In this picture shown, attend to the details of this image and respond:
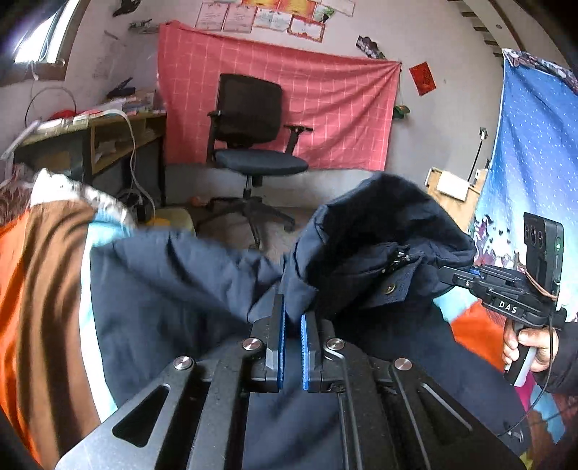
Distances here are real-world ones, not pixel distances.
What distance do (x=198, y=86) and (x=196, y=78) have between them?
0.192ft

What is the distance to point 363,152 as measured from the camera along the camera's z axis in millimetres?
1702

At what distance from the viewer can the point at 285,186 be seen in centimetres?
169.3

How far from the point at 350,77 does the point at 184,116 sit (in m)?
1.222

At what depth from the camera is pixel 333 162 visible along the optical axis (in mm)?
1670

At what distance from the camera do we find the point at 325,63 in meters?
1.189

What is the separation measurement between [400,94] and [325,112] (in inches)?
31.70

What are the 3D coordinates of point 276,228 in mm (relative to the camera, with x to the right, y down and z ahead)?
(-83, -101, 1477)

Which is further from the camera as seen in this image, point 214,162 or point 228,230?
point 228,230

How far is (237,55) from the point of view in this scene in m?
0.998

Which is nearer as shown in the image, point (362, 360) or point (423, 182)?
point (362, 360)

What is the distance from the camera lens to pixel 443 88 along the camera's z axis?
1458 mm

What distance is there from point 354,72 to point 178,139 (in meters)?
1.368

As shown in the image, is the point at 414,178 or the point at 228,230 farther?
the point at 414,178

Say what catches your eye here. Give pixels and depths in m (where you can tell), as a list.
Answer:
- dark navy padded jacket [188, 282]
- striped bedspread [43, 289]
- red checked cloth [325, 101]: 1.366 m
- cluttered desk [108, 130]
- black office chair [250, 114]: 1.149 m
- blue patterned cloth [535, 163]

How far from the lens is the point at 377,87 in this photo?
1386mm

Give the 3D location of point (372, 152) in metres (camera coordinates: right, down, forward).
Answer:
(0.723, -0.794, 1.725)

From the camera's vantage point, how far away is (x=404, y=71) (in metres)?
1.332
